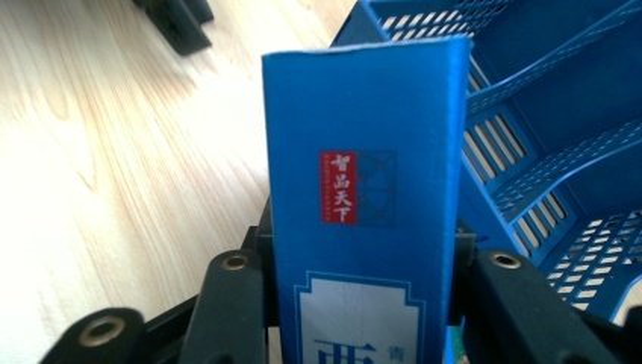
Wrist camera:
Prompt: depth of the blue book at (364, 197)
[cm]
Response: 6.3 cm

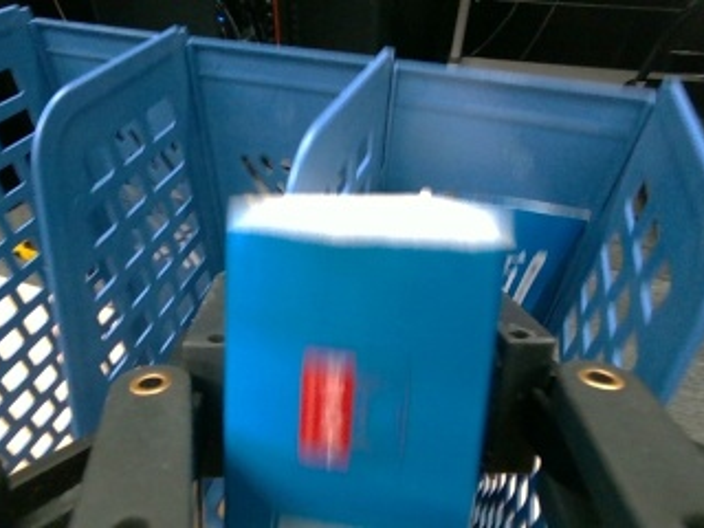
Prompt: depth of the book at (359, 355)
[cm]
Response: 6.8 cm

